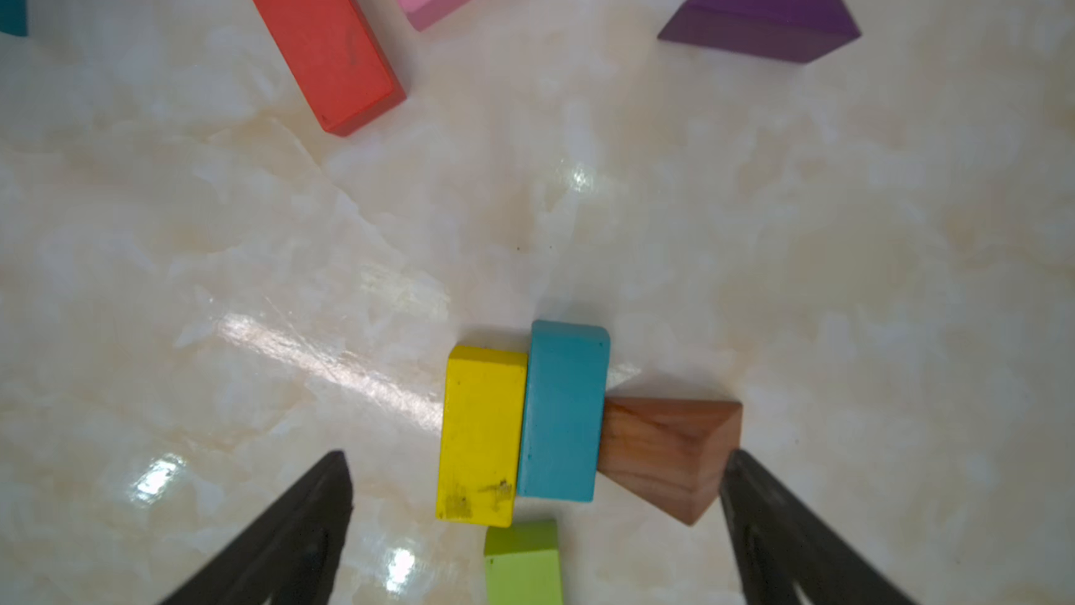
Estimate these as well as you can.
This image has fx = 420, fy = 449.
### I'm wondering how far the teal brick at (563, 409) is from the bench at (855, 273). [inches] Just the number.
5.2

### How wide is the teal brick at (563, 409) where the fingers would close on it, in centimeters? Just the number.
3.0

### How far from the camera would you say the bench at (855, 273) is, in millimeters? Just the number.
171

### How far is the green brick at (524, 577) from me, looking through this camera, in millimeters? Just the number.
165

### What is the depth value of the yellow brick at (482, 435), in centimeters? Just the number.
16.1

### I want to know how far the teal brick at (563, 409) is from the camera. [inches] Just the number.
6.3

